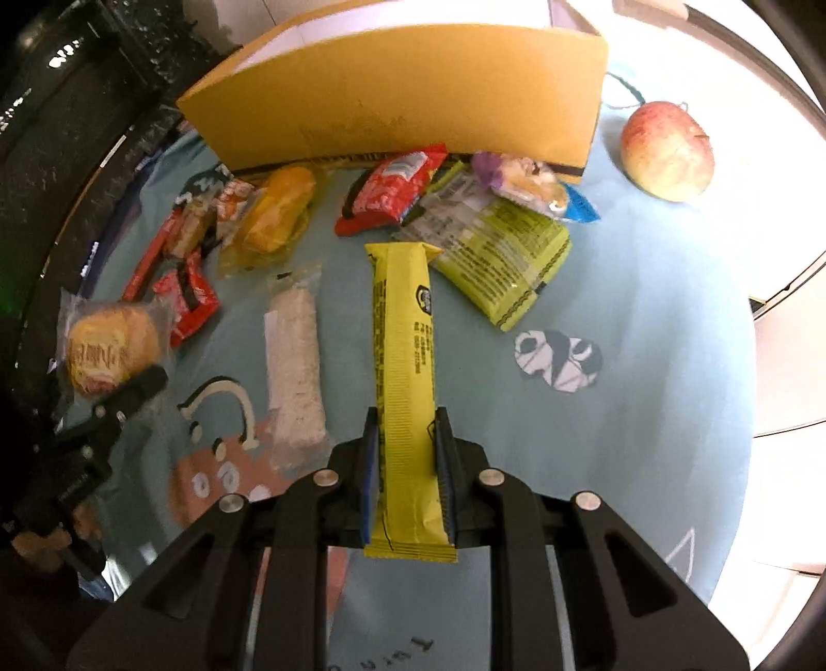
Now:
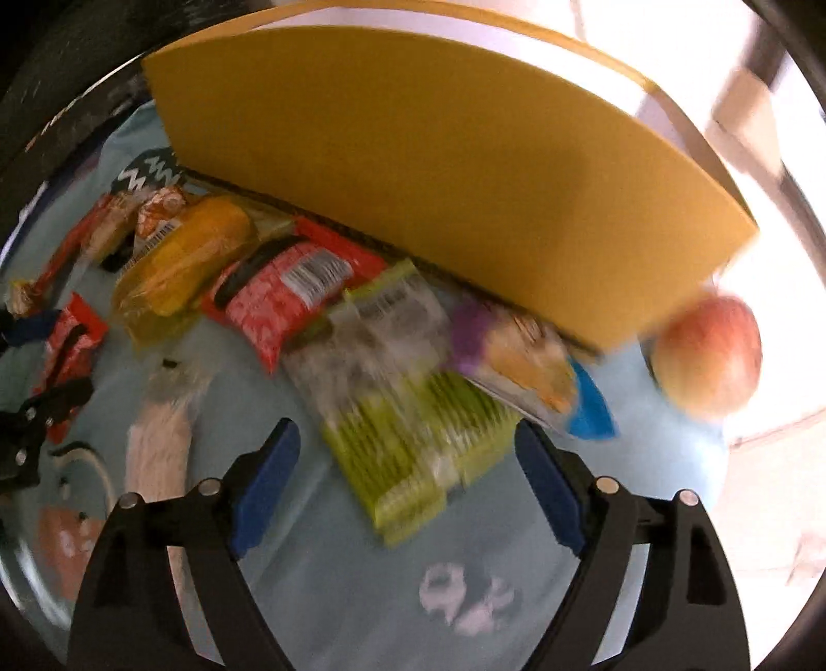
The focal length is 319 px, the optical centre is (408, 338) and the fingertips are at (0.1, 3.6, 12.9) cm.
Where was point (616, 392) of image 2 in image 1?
[608, 199]
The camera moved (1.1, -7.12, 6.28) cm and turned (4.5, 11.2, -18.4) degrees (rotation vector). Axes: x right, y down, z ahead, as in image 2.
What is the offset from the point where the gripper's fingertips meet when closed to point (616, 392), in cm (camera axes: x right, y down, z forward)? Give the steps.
In image 1: (608, 199)
Lens distortion: too large to triangulate
Depth ≈ 14.6 cm
Right of the camera ≈ 11.5 cm
Down from the camera ≈ 3.0 cm
Offset = (right, down, depth) - fingertips = (11.5, 3.0, 14.6) - (0.1, 3.6, 12.9) = (11.4, -0.6, 1.7) cm
Would closing now pinch that exact spot? no
